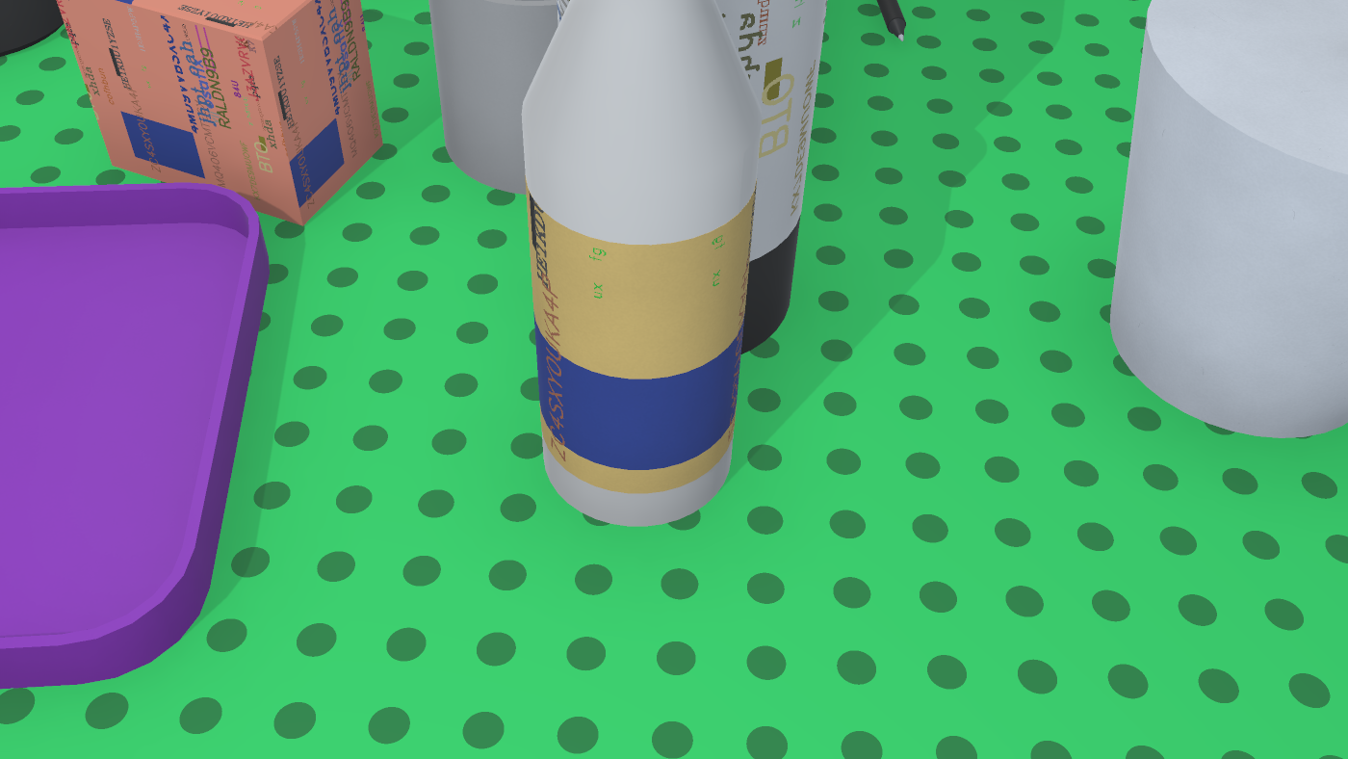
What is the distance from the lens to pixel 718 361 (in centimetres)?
34.8

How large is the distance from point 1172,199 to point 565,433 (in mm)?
182

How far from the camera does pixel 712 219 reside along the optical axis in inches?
12.15

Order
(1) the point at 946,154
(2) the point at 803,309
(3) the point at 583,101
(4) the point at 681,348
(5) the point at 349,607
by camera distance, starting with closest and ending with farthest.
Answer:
(3) the point at 583,101
(4) the point at 681,348
(5) the point at 349,607
(2) the point at 803,309
(1) the point at 946,154

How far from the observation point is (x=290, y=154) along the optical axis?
17.71 inches

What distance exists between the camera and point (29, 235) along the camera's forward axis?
459 mm

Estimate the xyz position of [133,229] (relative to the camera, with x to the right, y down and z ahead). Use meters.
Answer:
(-0.188, -0.052, 0.463)

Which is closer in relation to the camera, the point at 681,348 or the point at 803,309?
the point at 681,348

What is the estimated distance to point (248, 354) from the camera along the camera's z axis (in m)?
0.419

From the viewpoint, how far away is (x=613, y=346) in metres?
0.331

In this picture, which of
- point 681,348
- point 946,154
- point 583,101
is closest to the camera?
point 583,101

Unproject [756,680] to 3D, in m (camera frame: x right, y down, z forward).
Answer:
(0.022, 0.079, 0.349)

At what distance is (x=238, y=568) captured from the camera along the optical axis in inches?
14.51

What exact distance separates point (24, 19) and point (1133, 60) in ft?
1.498

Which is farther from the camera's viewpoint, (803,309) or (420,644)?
(803,309)

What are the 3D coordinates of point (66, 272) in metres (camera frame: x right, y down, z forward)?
(-0.204, -0.036, 0.447)

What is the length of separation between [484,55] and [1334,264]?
0.883 ft

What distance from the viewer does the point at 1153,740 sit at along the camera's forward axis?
34.0cm

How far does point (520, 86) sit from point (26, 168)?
19.1 centimetres

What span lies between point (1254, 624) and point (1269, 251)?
102 millimetres

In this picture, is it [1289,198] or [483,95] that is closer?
[1289,198]

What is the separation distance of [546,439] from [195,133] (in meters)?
0.182

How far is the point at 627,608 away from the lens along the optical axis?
36.3 centimetres
